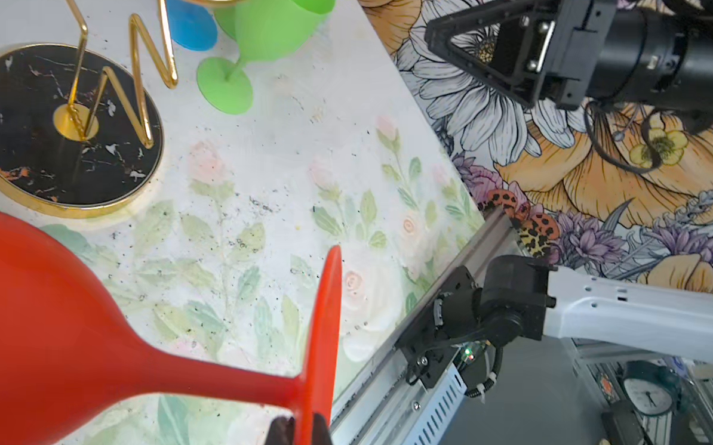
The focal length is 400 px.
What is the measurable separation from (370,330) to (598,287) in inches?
9.70

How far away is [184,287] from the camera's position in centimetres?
36.5

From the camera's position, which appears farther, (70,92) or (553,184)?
(553,184)

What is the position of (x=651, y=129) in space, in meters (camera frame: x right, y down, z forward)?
(0.428, -0.130, 0.663)

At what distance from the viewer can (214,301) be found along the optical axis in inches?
15.01

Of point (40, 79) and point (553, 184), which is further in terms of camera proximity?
point (553, 184)

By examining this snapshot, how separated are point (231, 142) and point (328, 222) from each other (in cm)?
15.2

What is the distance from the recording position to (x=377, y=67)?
2.318 ft

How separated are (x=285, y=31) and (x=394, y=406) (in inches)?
15.97

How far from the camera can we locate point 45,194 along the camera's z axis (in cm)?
29.1

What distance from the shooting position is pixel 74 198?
0.999ft

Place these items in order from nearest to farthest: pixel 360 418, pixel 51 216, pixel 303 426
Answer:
pixel 303 426
pixel 51 216
pixel 360 418

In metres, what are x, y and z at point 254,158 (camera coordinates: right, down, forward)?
(-0.125, -0.072, 0.469)

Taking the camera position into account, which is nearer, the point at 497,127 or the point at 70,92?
the point at 70,92

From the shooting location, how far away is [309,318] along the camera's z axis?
44.8cm

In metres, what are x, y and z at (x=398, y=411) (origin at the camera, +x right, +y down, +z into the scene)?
(0.045, 0.208, 0.492)

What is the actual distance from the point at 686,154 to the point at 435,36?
21.95 inches

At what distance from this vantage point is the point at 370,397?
1.555 feet

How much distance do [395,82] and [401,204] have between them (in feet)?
0.764

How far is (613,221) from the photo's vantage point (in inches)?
29.10

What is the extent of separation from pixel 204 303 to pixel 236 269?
1.89 inches

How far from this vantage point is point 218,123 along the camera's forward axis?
1.476 ft

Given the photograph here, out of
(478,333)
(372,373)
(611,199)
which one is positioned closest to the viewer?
(372,373)
